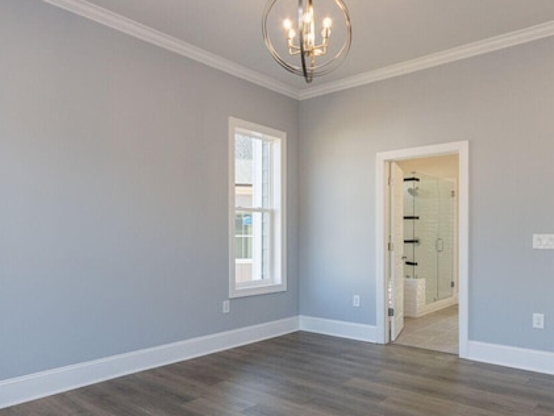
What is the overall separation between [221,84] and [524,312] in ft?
11.6

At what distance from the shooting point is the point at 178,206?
410 centimetres

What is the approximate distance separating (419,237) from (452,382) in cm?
368

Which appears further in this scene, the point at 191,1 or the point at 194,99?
the point at 194,99

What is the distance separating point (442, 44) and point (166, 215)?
295cm

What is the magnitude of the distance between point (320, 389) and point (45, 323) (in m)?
2.09

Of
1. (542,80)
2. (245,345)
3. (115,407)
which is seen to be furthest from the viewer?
(245,345)

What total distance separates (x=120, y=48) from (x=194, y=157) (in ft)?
3.61

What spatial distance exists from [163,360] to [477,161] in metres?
3.39

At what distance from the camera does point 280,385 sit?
339 centimetres

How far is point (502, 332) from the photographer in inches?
154

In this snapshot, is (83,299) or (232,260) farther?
(232,260)

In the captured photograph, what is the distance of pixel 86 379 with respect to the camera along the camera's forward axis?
11.0 feet

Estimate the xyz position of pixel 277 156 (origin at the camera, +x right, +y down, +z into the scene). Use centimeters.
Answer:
(0, -60, 525)

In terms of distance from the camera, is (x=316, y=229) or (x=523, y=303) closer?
(x=523, y=303)

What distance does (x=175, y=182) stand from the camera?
4083 mm

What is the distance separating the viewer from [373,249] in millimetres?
4774

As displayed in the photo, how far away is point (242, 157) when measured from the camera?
5.00 meters

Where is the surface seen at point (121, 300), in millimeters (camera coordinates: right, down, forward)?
(-1284, 771, 3631)

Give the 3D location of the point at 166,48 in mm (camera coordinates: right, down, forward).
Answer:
(-986, -1420, 4052)

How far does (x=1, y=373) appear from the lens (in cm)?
294

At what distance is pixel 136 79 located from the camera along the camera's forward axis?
12.5 feet

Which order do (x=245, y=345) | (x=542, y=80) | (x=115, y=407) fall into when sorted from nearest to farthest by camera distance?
(x=115, y=407) < (x=542, y=80) < (x=245, y=345)
